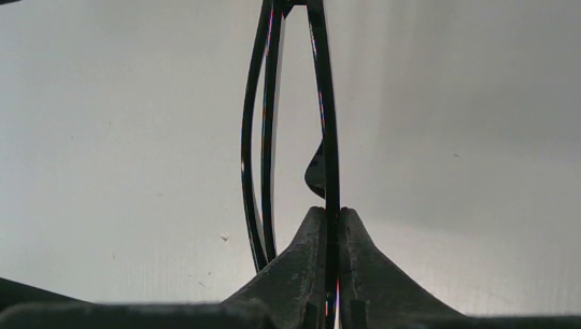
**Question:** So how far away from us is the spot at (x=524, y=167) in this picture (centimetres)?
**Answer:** About 22.3 centimetres from the camera.

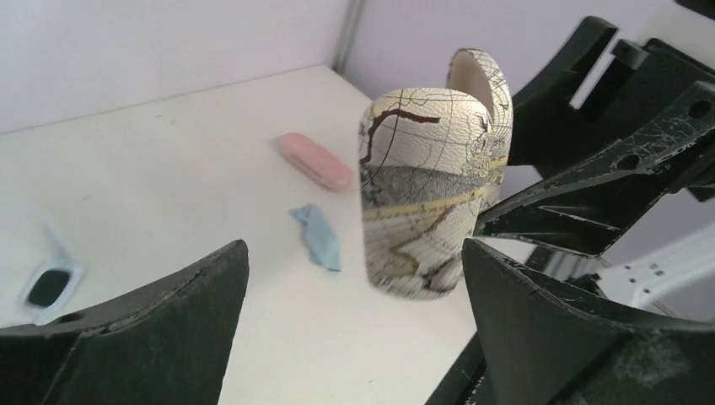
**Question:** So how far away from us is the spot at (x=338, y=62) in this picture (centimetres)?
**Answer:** About 99.9 centimetres from the camera.

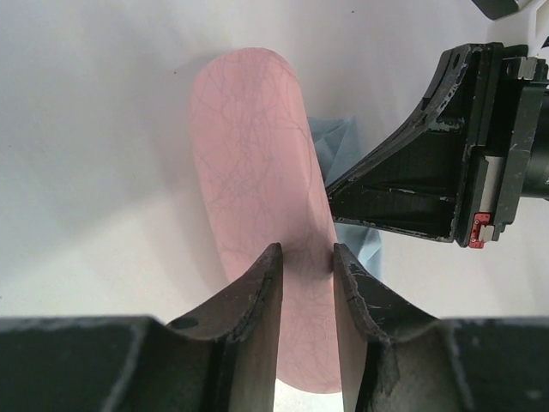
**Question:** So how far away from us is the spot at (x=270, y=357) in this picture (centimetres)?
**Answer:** About 9.6 centimetres from the camera.

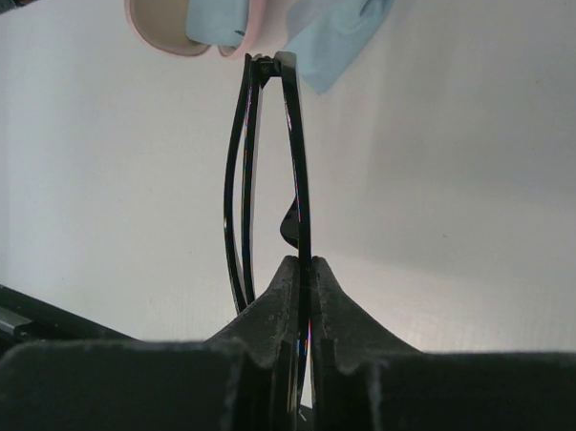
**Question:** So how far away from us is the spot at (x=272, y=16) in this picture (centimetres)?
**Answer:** About 27.9 centimetres from the camera.

